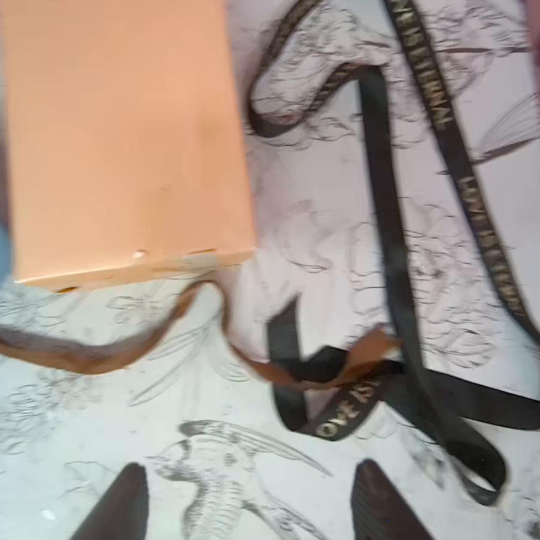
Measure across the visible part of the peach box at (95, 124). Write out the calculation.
Actual size ≈ 12.5 cm
Edges: (8, 129), (239, 117)
Apparent size = sqrt((239 - 8)^2 + (129 - 117)^2) = 231 px
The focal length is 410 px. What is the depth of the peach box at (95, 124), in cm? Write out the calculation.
Distance = focal length * actual size / apparent size = 410 * 12.5 / 231 = 22.2 cm
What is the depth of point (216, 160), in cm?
23.3
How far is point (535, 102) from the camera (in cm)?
35.3
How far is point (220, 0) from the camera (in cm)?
24.7
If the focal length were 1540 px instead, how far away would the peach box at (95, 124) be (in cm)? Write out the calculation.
Distance = focal length * actual size / apparent size = 1540 * 12.5 / 231 = 83.3 cm
